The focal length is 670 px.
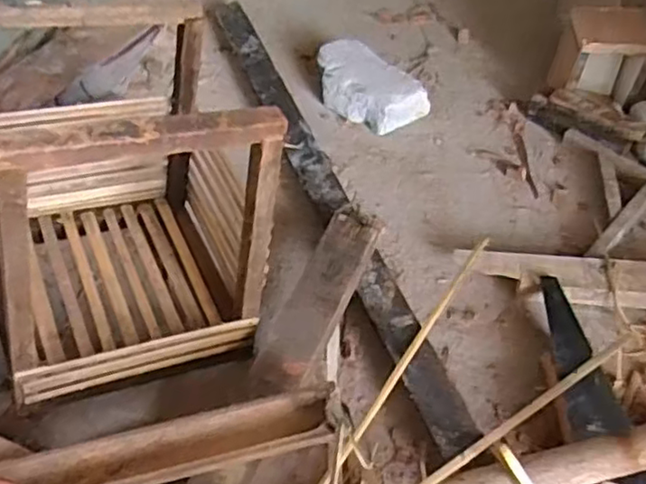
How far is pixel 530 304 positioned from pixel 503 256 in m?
0.085

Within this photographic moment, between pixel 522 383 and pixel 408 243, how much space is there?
26.9 centimetres

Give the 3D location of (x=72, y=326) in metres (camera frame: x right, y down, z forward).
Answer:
(-0.318, 0.107, 0.849)

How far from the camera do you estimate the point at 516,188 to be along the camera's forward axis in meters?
1.086

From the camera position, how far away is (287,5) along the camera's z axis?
4.666 ft

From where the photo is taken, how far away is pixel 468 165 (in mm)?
1130

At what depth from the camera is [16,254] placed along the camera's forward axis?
0.607 m

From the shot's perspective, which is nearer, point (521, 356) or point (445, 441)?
point (445, 441)

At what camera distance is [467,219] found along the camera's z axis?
1.061 metres

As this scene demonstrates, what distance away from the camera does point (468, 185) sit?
3.615 feet

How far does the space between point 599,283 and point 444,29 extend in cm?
65.9

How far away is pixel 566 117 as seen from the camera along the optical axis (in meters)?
1.120

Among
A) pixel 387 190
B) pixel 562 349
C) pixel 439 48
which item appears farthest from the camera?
pixel 439 48

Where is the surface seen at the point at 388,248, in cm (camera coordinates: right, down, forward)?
(10.0, 1.0, 101.1)

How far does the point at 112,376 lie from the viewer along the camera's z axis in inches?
30.80

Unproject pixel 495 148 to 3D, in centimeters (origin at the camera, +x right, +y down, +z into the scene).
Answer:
(29.8, -16.2, 115.5)

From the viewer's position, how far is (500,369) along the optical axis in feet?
2.895

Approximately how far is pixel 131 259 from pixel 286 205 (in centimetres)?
26.7

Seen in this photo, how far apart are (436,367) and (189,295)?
341 millimetres

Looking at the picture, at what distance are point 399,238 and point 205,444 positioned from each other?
46.3 centimetres

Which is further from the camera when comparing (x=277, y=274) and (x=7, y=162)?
(x=277, y=274)

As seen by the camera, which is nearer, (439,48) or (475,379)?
(475,379)

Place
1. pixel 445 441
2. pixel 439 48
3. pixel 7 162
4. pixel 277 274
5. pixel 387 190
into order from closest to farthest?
1. pixel 7 162
2. pixel 445 441
3. pixel 277 274
4. pixel 387 190
5. pixel 439 48
